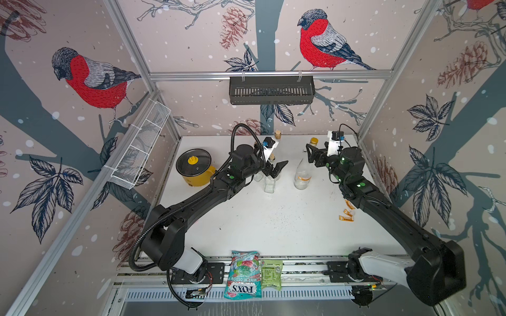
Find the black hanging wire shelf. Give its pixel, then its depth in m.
(242, 92), 0.949 m
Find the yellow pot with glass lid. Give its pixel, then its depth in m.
(194, 167), 0.924 m
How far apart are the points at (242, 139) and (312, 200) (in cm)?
58.2
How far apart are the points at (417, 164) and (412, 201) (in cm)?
16.6
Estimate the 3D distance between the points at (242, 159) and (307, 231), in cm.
49.8
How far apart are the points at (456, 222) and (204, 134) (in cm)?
125.1
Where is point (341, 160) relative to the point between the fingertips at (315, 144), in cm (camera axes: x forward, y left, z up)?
-18.3, -2.5, -5.7
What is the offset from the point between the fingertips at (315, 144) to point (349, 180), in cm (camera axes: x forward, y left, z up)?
-18.4, -4.9, -12.0
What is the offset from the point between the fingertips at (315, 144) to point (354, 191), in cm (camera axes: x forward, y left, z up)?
-21.2, -5.1, -14.8
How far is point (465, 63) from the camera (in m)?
0.589
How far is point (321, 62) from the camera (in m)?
0.931
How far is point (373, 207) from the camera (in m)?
0.523
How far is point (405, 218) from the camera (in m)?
0.476
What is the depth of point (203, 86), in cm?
102.4
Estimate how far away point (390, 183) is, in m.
0.984
